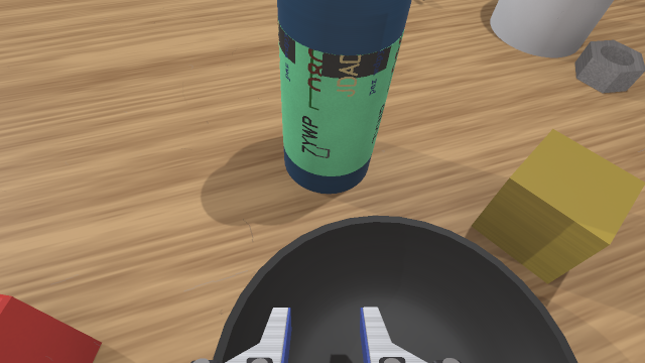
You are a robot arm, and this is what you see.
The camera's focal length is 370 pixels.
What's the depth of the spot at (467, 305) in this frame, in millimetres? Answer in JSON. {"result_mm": 145}
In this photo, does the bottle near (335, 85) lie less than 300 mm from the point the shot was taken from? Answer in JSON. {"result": true}
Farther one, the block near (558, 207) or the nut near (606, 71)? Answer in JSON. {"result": "nut"}
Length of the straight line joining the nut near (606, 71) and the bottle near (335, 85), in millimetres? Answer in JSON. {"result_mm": 208}
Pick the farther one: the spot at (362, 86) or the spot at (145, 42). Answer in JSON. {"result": "spot at (145, 42)"}
